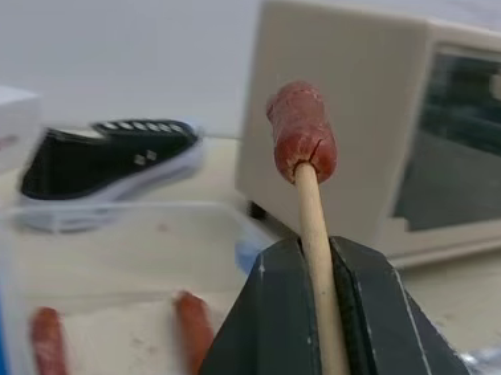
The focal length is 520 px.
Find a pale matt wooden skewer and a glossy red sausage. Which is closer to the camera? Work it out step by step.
Pale matt wooden skewer: pixel (321, 289), depth ≈ 7.9 cm
Glossy red sausage: pixel (301, 127), depth ≈ 12.6 cm
Compare the depths: 7.9 < 12.6
Closer to the camera: pale matt wooden skewer
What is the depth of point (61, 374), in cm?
23.9
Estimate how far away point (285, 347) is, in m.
0.065
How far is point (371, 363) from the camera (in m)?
0.064
